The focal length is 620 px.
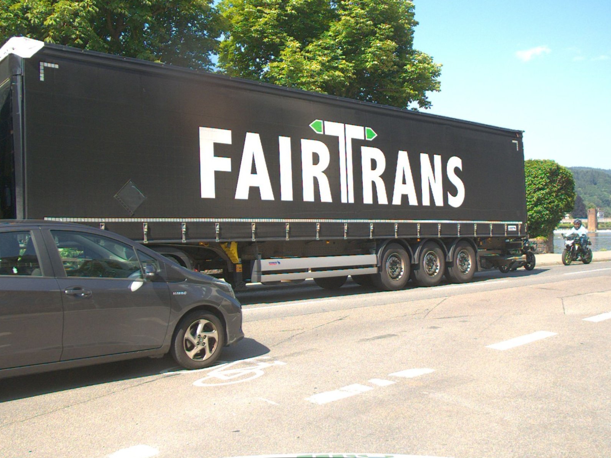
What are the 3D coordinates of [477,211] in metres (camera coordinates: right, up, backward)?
(4.49, 0.44, -16.00)

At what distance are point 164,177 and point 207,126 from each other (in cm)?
125

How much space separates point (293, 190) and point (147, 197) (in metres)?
3.14

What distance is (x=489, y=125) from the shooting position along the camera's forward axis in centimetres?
1662

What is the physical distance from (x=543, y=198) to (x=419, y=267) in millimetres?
16222

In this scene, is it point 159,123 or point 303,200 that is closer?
point 159,123

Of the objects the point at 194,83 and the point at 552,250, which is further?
the point at 552,250

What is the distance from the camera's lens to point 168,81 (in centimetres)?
1043

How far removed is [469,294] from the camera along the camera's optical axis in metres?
12.7

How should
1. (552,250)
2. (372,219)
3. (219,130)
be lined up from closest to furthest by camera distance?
(219,130) → (372,219) → (552,250)

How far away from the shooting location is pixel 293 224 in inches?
469

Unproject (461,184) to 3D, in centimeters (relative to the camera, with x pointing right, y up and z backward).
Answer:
(396, 107, -1561)

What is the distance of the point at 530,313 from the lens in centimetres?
992

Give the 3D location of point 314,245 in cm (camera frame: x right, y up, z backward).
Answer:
(20, -35, -1313)

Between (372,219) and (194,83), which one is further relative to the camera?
(372,219)

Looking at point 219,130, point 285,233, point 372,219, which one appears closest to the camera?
point 219,130

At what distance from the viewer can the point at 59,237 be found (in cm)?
570

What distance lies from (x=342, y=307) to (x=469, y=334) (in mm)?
2999

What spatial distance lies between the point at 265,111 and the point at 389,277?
15.3ft

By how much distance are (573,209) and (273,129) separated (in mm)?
23271

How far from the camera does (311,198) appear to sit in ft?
40.6

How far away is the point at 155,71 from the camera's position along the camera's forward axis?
10217 millimetres

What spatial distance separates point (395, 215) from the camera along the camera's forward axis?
14.0 metres
